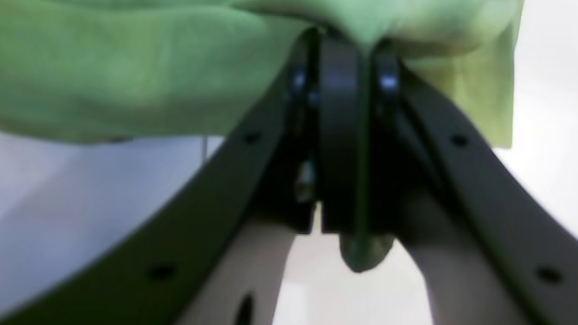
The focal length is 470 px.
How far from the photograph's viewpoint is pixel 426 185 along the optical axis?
8.0 centimetres

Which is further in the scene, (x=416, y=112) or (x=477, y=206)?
(x=416, y=112)

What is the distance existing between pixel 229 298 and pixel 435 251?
35 millimetres

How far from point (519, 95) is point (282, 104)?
105mm

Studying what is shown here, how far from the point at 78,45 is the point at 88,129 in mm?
33

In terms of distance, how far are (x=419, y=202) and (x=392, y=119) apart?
0.059 feet

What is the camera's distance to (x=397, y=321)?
0.200 m

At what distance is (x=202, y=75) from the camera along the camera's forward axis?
0.159 m

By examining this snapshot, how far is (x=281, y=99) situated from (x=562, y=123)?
0.118 m

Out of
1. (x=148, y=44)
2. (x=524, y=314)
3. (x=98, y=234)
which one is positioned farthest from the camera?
(x=98, y=234)

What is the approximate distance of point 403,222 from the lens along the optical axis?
97mm

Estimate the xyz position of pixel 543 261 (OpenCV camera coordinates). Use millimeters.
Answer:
(33, 13, 58)

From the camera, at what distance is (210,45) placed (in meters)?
0.156

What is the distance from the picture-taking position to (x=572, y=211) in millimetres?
169

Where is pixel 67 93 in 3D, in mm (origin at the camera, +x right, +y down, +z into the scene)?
(-74, -24, 170)

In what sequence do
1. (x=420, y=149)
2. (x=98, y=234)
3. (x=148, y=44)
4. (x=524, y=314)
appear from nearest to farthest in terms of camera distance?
(x=524, y=314), (x=420, y=149), (x=148, y=44), (x=98, y=234)

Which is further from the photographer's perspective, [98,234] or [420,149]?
[98,234]

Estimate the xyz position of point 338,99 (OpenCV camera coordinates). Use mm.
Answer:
(10, -13, 91)

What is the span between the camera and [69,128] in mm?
187

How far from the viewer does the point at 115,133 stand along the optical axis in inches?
7.25

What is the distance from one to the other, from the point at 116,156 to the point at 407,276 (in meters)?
0.125

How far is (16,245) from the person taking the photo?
22.1 centimetres
